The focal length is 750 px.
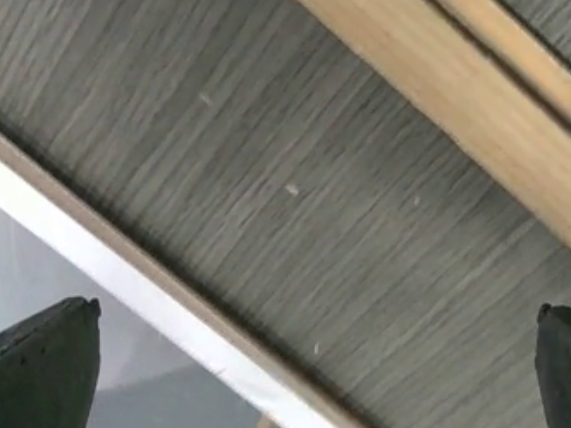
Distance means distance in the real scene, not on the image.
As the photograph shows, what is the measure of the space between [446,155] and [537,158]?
0.059 feet

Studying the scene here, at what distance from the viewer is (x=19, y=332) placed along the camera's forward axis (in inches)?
4.85

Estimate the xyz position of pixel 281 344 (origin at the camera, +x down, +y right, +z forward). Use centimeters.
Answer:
(3.3, -0.1, 18.6)

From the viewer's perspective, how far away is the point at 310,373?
0.612 ft

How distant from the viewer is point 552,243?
0.15 metres

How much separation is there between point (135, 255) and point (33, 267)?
0.03 m

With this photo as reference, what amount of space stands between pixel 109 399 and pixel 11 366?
4.06 inches

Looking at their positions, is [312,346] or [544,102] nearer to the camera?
[544,102]

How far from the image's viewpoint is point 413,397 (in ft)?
0.59

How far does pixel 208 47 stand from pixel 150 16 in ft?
0.05

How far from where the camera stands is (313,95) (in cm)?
15.4

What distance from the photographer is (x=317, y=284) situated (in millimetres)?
174

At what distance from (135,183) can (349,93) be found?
5.8cm

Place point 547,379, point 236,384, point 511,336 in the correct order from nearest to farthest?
point 547,379
point 511,336
point 236,384

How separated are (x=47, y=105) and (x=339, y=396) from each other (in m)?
0.10

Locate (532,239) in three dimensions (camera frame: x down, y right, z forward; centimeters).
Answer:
(0.5, 5.2, 15.3)

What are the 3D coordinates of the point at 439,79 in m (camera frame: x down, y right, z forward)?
(-0.026, 0.030, 0.144)

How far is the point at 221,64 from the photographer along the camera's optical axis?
0.517 feet

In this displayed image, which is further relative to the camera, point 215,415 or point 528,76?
point 215,415

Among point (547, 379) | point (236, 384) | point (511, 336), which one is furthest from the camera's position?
point (236, 384)

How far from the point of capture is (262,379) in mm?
187

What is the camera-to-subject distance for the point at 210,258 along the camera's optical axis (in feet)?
0.59

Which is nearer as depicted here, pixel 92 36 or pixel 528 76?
pixel 528 76
